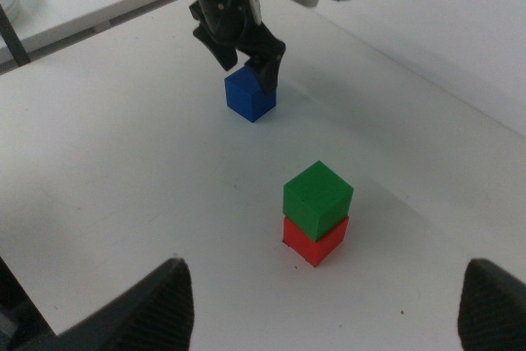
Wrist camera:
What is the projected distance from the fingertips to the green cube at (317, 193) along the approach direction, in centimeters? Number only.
29.4
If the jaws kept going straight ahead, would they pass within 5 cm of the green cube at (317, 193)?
No
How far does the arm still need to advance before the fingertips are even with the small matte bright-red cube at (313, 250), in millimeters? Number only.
316
